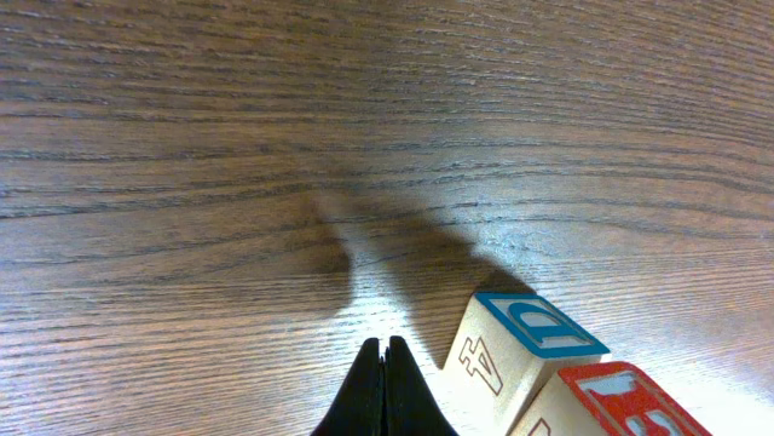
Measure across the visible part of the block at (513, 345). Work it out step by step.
Real span ≈ 4.0 cm
Edge pixels: (456, 391), (559, 310)
Span in the image = √((559 − 456)² + (391 − 310)²) = 131 px
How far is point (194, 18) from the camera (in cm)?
7.0
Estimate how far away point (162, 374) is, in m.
0.093
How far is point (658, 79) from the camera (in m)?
0.118
